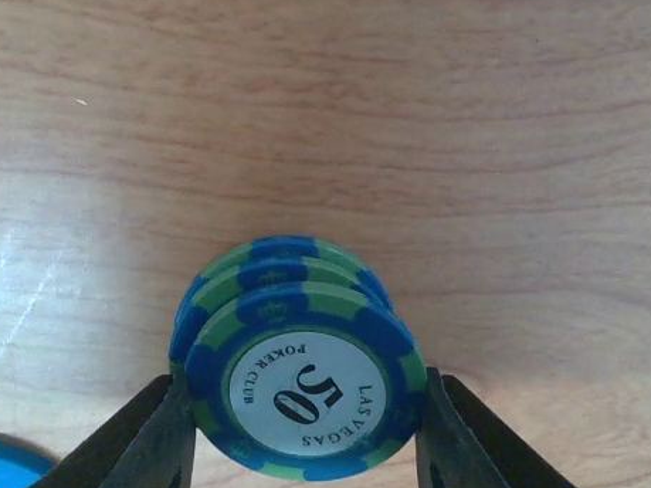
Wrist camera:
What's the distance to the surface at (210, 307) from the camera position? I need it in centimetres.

Around 8.8 cm

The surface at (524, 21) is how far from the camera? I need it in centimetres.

Around 8.7 cm

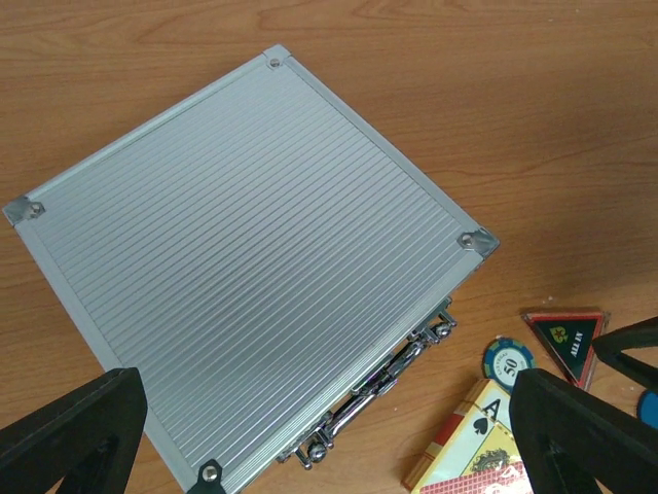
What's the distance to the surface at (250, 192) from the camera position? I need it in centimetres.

Around 23.4 cm

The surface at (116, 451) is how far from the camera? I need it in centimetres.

Around 8.3 cm

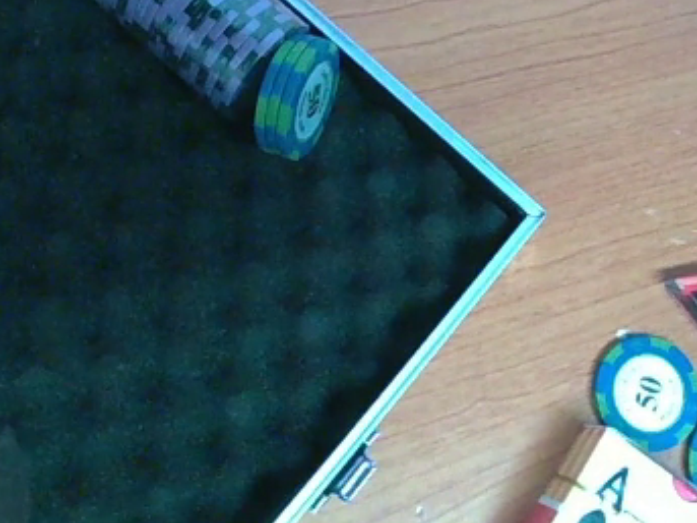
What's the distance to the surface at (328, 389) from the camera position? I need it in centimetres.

Around 25.5 cm

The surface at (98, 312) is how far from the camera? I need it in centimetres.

Around 25.1 cm

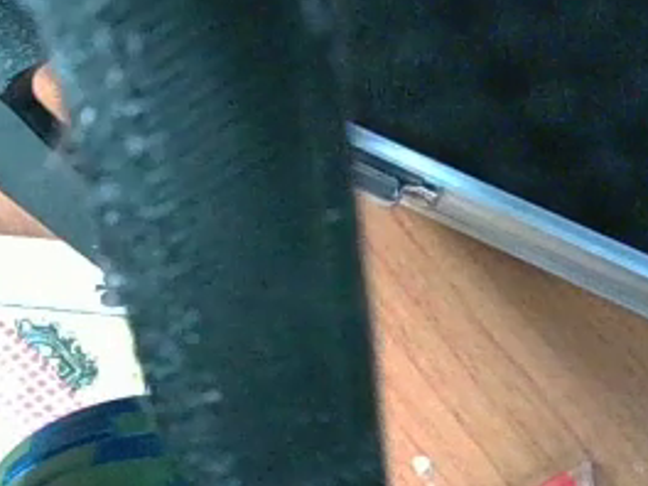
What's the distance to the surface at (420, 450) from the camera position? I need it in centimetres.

Around 23.6 cm

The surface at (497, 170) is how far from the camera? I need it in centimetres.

Around 23.5 cm

